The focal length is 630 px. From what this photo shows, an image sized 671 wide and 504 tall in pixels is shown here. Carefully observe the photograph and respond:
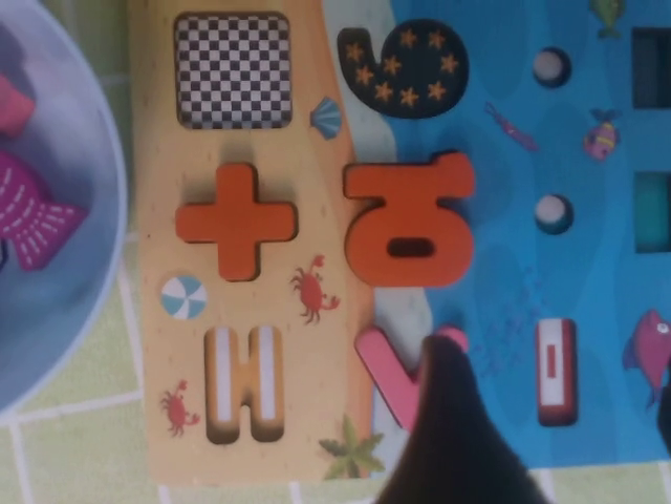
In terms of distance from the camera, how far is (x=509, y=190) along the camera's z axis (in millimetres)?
200

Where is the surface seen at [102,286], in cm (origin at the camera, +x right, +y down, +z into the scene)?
(-5.4, 0.6, 15.2)

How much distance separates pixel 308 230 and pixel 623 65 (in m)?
0.113

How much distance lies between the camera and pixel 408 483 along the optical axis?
67 millimetres

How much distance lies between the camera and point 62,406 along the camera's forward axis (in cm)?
19.6

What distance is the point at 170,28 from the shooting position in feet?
0.629

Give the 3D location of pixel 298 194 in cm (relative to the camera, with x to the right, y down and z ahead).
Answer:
(-0.9, -2.0, 19.5)

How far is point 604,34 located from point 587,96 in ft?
0.067

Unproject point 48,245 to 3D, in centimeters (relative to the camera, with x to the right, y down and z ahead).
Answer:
(-7.9, -0.4, 18.1)

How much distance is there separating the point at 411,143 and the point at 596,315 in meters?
0.080

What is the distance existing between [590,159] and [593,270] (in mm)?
35

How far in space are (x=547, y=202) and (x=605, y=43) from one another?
0.176 ft

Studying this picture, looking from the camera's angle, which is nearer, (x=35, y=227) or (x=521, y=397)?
(x=35, y=227)

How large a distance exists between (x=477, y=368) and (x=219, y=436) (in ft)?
0.272

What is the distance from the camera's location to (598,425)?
0.204 m

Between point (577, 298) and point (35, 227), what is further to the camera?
point (577, 298)

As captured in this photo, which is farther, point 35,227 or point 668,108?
point 668,108

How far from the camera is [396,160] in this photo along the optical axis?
0.197 metres

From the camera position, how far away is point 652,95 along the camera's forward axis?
0.204 m

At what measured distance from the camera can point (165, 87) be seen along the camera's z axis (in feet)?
0.629

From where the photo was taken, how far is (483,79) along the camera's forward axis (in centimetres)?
20.0
